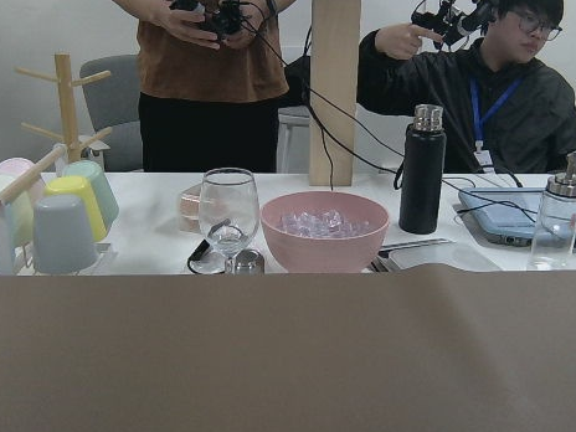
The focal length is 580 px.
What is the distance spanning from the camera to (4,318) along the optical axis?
585 millimetres

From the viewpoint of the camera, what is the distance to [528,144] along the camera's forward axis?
5.097 feet

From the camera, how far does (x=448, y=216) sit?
3.619 feet

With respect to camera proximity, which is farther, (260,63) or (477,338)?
(260,63)

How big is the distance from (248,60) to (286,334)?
101.8 cm

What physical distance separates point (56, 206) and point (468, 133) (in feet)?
3.886

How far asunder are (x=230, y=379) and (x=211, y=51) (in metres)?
1.071

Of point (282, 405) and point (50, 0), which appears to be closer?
point (282, 405)

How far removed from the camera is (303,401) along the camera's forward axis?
1.545ft

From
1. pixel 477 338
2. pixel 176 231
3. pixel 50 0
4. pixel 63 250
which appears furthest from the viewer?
pixel 50 0

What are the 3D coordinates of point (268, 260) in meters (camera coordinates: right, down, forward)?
(-0.030, 0.069, 0.911)

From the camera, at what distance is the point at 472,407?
1.518ft

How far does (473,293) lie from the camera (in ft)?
2.056

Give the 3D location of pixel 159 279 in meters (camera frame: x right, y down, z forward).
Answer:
(-0.142, 0.071, 0.656)

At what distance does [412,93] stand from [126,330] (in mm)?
1220

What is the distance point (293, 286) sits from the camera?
2.117 ft

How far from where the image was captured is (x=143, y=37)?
1440 millimetres

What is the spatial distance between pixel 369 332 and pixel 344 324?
1.07 inches

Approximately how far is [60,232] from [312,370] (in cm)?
37.3

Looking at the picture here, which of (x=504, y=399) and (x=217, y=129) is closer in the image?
(x=504, y=399)

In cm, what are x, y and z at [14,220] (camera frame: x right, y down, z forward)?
(-34.4, 0.5, 75.5)

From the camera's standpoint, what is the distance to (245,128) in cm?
152.8

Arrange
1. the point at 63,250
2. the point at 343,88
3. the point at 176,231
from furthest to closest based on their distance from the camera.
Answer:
1. the point at 343,88
2. the point at 176,231
3. the point at 63,250
